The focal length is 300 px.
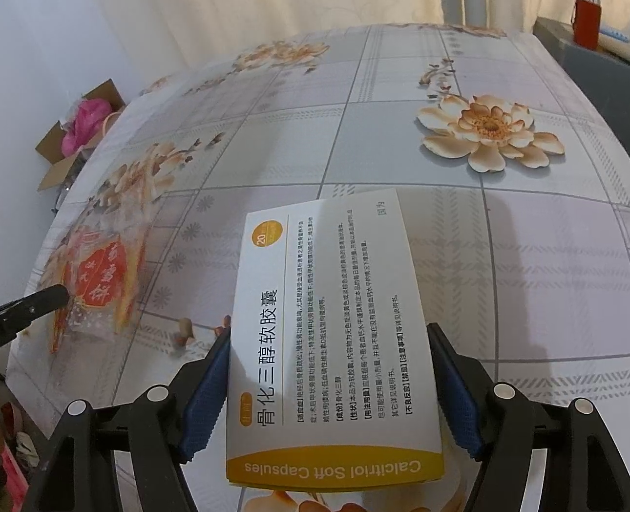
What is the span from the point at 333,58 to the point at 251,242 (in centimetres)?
27.6

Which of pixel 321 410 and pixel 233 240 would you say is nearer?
pixel 321 410

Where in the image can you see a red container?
(586, 22)

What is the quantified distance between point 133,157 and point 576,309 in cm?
41.2

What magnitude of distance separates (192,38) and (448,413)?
1295 mm

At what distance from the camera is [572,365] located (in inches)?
3.46

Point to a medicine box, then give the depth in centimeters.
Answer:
(329,328), 10.1 centimeters

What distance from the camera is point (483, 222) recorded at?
0.139 m

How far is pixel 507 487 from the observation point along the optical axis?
0.127 ft

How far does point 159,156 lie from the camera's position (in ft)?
0.884

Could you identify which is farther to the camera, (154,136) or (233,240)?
(154,136)

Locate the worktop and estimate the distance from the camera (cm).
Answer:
[544,279], 11.3 cm

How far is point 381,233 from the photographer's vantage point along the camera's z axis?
121mm

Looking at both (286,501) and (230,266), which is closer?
(286,501)

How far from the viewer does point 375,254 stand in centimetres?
11.5

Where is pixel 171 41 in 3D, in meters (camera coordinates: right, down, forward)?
(-0.587, -0.848, 0.871)

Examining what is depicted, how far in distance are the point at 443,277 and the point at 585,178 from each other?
0.439ft

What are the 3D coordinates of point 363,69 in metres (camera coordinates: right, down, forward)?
(0.046, -0.188, 0.259)

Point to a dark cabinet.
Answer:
(617, 98)

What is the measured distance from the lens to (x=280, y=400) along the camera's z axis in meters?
0.088

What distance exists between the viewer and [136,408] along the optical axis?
0.068 metres
